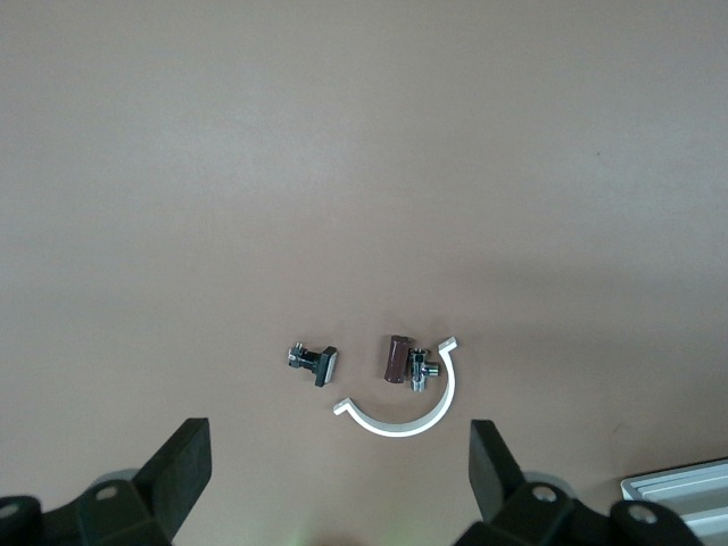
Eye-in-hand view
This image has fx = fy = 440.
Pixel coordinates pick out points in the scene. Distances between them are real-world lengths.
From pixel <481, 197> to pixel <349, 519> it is 20.4 inches.
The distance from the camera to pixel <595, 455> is 25.0 inches.
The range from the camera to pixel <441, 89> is 22.2 inches.
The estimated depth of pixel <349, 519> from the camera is 26.5 inches.
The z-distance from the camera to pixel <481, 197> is 23.0 inches.
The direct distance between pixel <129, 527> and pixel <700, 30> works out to 28.7 inches.
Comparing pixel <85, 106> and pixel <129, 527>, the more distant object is pixel <85, 106>.
